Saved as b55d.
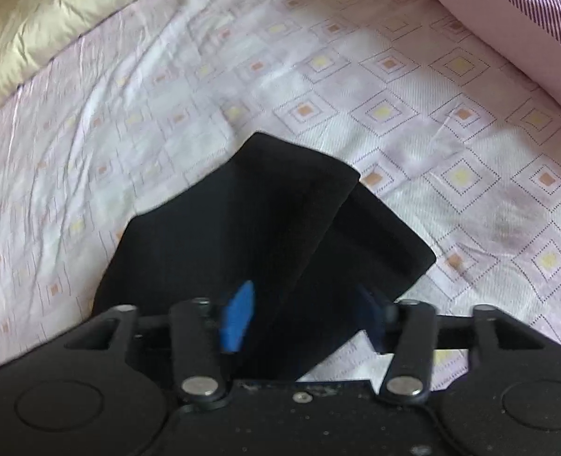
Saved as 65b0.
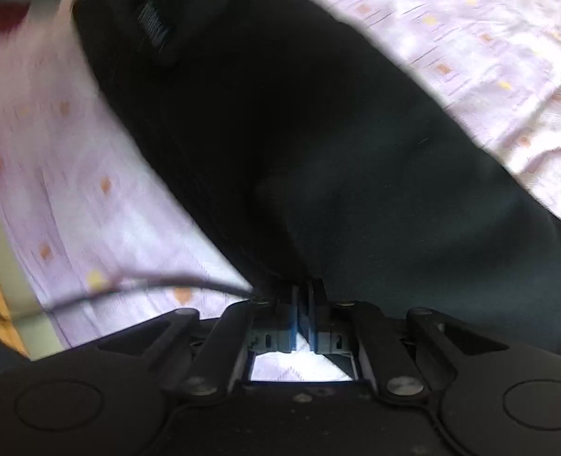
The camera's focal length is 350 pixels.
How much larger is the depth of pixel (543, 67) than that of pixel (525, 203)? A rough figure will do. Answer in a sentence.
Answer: How much farther pixel (543, 67) is than pixel (525, 203) from the camera: 5 centimeters.
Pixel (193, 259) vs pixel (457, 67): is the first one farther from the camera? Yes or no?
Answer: No.
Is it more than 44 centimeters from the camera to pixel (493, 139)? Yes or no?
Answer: No.
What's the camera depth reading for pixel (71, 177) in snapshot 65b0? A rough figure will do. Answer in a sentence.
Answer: Judging by eye, pixel (71, 177) in snapshot 65b0 is 23 centimeters from the camera.
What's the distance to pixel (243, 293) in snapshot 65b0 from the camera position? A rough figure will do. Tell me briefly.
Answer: The depth of pixel (243, 293) in snapshot 65b0 is 20 centimeters.
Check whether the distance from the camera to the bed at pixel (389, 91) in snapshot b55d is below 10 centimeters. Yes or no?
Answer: No.
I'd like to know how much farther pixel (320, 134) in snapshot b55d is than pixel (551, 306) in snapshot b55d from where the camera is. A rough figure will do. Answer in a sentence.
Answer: Relative to pixel (551, 306) in snapshot b55d, pixel (320, 134) in snapshot b55d is further back by 10 centimeters.
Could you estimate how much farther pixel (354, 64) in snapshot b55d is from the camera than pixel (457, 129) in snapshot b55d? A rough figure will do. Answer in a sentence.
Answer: Seen from the camera, pixel (354, 64) in snapshot b55d lies further off than pixel (457, 129) in snapshot b55d by about 5 centimeters.
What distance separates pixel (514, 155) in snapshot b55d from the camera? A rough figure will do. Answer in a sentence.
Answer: Pixel (514, 155) in snapshot b55d is at a depth of 20 centimeters.
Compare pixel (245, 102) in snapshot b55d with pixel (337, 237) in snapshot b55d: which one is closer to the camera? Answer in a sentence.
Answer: Checking pixel (245, 102) in snapshot b55d against pixel (337, 237) in snapshot b55d, the one with less depth is pixel (337, 237) in snapshot b55d.
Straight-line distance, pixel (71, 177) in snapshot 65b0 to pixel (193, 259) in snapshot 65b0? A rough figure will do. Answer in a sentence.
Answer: The segment joining pixel (71, 177) in snapshot 65b0 and pixel (193, 259) in snapshot 65b0 has a length of 12 centimeters.
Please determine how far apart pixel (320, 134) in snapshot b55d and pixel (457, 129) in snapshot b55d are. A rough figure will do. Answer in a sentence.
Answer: The Euclidean distance from pixel (320, 134) in snapshot b55d to pixel (457, 129) in snapshot b55d measures 11 centimeters.
